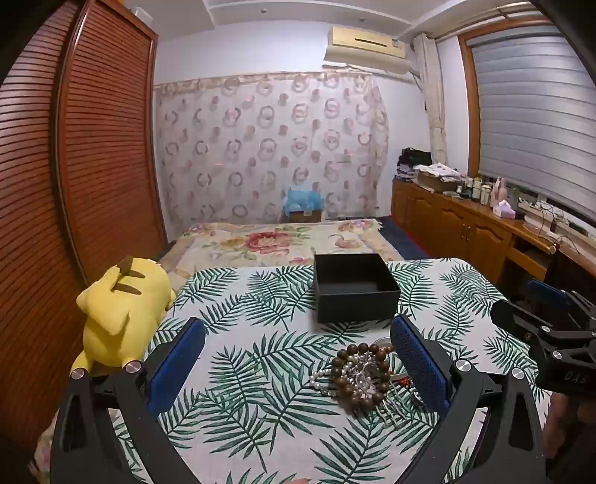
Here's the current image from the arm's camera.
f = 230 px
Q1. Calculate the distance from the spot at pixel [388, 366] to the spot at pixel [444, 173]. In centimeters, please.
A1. It's about 188.4 cm.

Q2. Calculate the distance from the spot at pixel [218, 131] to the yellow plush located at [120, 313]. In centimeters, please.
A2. It's about 195.6 cm.

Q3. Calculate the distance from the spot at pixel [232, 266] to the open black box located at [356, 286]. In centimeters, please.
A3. It's about 76.8 cm.

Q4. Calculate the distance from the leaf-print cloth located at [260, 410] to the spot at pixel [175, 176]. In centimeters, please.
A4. It's about 231.5 cm.

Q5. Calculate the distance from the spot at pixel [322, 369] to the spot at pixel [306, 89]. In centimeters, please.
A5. It's about 229.4 cm.

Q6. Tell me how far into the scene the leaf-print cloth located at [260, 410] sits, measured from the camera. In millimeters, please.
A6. Estimated at 214 mm.

